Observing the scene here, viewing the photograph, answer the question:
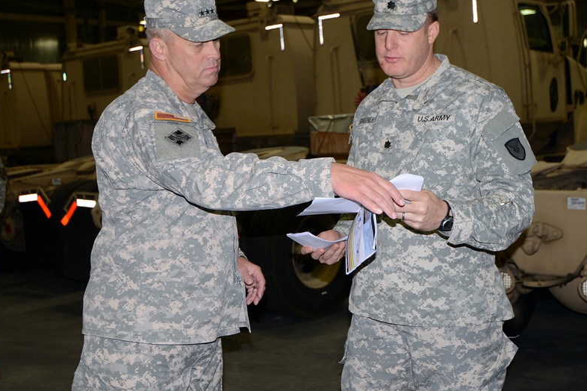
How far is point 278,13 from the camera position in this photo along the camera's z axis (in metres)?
8.16

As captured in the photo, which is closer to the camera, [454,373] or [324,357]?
[454,373]

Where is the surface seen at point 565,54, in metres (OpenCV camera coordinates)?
(2.71, -1.40, 7.61)

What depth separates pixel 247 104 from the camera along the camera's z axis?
27.3 ft

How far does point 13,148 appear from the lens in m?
11.6

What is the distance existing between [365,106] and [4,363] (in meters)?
3.85

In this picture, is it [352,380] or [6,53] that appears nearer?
[352,380]

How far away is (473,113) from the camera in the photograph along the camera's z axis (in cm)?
234

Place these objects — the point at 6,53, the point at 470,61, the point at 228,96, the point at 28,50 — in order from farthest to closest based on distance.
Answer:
the point at 28,50, the point at 6,53, the point at 228,96, the point at 470,61

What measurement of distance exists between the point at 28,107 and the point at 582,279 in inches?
368

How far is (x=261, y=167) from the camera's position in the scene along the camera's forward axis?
1962mm

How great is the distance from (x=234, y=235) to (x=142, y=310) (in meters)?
0.40

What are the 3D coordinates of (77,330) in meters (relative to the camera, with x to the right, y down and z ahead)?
(-1.77, 1.10, 6.24)

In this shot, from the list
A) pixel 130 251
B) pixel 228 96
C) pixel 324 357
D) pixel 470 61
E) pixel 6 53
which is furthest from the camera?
pixel 6 53

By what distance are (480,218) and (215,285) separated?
31.7 inches

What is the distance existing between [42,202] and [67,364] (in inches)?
103

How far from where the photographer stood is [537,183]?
5277mm

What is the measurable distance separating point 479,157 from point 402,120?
293mm

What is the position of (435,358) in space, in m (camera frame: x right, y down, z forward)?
(0.44, 0.50, 2.35)

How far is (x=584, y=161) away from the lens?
5.20 meters

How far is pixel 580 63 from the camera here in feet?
26.7

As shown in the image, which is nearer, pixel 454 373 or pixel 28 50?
pixel 454 373

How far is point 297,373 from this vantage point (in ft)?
15.9
